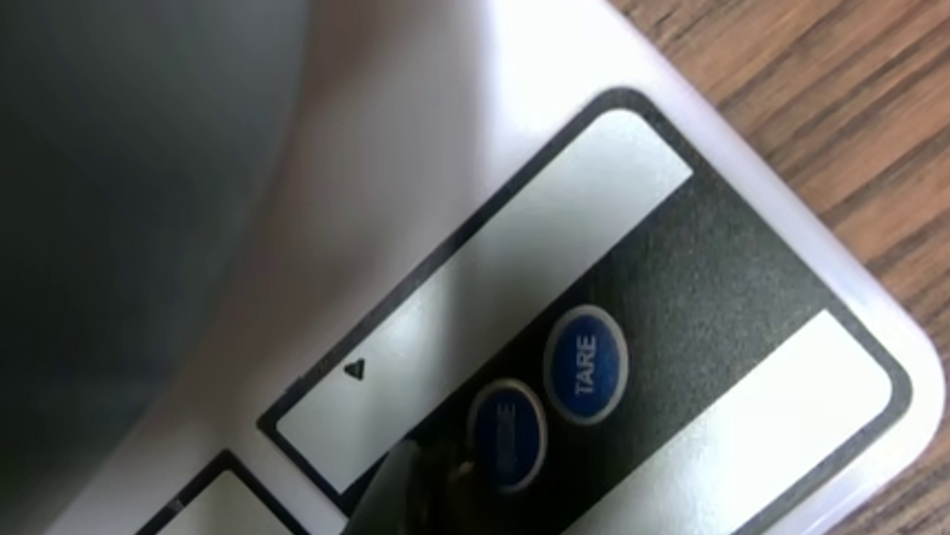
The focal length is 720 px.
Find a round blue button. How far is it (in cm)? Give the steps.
Position in the image: (586, 348)
Edge pixels: (585, 306), (585, 423)
Size in pixels = 423 - 306 = 117 px
Real size ≈ 1.6 cm
Distance from the camera = focal length · real size / size in pixels = 720 · 1.6 / 117 = 9.8 cm
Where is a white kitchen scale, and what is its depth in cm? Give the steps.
Position in the image: (518, 180)
Edge pixels: (248, 248), (838, 520)
Size in pixels = √((838 - 248)² + (520 - 248)²) = 650 px
Real size ≈ 8.7 cm
Distance from the camera = focal length · real size / size in pixels = 720 · 8.7 / 650 = 9.6 cm
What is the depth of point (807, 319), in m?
0.091
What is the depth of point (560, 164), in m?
0.093
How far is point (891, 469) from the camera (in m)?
0.092
